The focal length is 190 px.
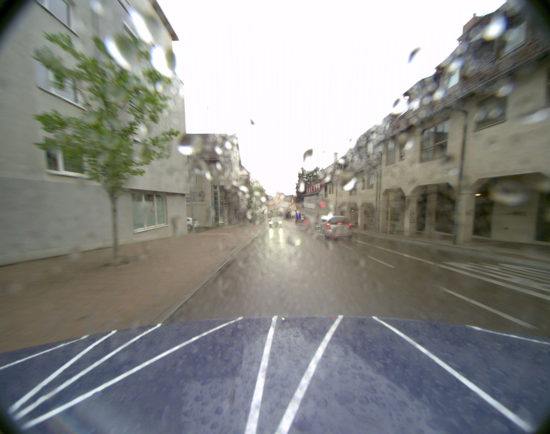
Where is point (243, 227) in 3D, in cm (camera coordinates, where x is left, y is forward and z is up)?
(471, 2753, -122)

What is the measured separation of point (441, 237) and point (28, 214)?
20820 mm

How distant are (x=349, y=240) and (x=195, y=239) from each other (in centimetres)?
1023

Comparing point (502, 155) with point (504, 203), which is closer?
point (502, 155)

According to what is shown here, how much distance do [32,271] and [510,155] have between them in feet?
53.7

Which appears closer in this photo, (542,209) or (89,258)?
(89,258)

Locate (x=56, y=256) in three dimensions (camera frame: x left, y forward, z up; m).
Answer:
(7.60, 6.67, -1.31)

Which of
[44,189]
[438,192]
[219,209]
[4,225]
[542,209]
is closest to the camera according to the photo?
[4,225]

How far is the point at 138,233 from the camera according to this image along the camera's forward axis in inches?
424

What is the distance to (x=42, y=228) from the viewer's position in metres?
6.32

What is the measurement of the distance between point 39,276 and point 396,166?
18.4 m

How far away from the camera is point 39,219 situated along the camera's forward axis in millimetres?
6227

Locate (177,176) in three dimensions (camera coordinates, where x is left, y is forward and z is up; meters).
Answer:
(7.39, 14.44, 3.21)

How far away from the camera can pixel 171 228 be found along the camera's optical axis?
14168 millimetres

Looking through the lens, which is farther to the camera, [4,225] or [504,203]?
[504,203]

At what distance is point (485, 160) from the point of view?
27.1 ft

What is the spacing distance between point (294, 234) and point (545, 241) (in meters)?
13.5

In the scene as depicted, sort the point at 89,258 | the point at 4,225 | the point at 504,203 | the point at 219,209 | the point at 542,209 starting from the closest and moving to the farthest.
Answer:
the point at 4,225, the point at 89,258, the point at 542,209, the point at 504,203, the point at 219,209

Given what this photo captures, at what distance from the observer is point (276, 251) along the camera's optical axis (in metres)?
9.12

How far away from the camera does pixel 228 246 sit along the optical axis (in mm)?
10695

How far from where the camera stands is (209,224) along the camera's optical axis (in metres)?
26.3

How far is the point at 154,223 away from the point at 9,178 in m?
6.97

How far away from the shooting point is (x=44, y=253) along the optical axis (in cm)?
633
